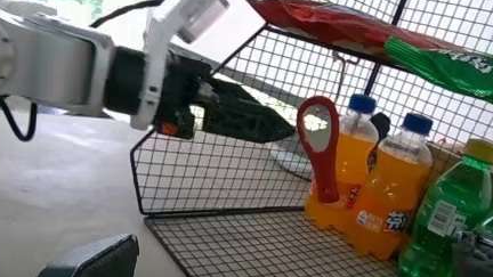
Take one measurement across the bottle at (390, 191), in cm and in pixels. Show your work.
True span ≈ 15.3 cm
Opposite edges: (364, 255), (423, 115)
Span in the image = sqrt((423 - 364)^2 + (255 - 115)^2) = 152 px
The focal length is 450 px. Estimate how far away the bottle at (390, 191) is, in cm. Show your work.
Distance = focal length * true span / span in the image = 450 * 15.3 / 152 = 45.3 cm
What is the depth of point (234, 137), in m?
0.360
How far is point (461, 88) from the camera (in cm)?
24.0
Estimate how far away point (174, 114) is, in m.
0.328
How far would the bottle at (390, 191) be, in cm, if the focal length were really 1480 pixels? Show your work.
Distance = focal length * true span / span in the image = 1480 * 15.3 / 152 = 149.0 cm
